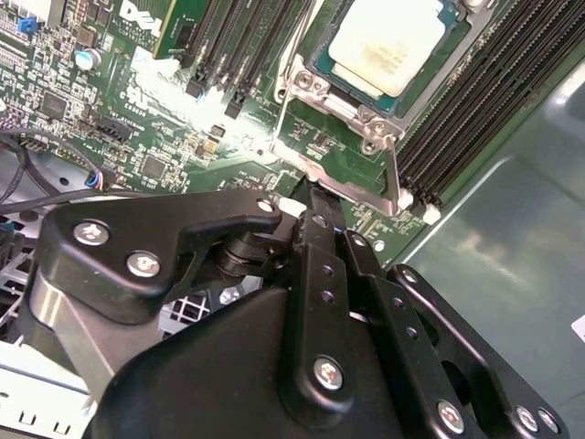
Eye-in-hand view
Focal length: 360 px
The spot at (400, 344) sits 78 millimetres from the camera.
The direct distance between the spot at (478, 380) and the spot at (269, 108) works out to 152 millimetres.
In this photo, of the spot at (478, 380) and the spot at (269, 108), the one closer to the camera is the spot at (478, 380).
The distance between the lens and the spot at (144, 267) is 69 millimetres.
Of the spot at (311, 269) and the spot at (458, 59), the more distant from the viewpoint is the spot at (458, 59).
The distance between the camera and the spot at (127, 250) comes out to 70 millimetres.
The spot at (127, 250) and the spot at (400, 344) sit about 60 millimetres from each other.
